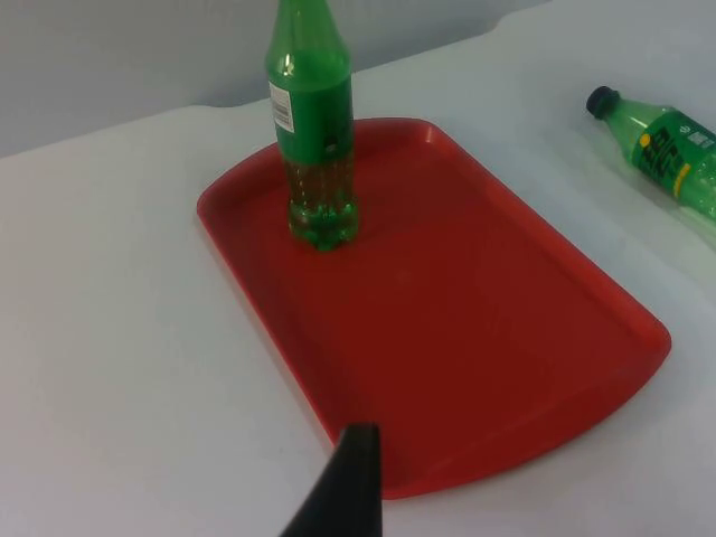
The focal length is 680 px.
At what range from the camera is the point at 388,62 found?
0.855m

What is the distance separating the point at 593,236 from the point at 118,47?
0.486 m

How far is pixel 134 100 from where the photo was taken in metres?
0.722

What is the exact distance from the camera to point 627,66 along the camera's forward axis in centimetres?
80.4

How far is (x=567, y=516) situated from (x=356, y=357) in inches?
7.04

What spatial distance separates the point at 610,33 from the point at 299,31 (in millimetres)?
553

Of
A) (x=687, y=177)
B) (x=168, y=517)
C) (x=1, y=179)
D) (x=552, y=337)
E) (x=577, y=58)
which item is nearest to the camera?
(x=168, y=517)

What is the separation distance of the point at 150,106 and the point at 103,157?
0.262 ft

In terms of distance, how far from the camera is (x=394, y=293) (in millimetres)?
555

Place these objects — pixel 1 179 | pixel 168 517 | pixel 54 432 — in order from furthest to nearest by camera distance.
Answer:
pixel 1 179 → pixel 54 432 → pixel 168 517

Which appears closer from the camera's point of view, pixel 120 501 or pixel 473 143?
pixel 120 501

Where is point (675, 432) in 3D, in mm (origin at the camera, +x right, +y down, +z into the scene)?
(210, 102, 465)

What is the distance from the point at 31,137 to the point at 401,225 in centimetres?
38.8

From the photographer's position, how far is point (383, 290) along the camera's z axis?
21.98 inches

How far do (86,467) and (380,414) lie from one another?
0.648ft

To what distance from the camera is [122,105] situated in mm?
720

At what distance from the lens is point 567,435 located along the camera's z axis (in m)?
0.451

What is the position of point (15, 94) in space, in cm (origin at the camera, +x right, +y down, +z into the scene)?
(-33.1, -17.8, 66.0)

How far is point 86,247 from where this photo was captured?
0.604m

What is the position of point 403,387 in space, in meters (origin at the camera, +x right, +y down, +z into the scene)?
(0.029, 0.077, 0.491)

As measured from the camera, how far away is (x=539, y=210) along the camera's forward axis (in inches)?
24.69

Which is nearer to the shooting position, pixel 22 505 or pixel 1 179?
pixel 22 505

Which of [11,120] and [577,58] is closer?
[11,120]
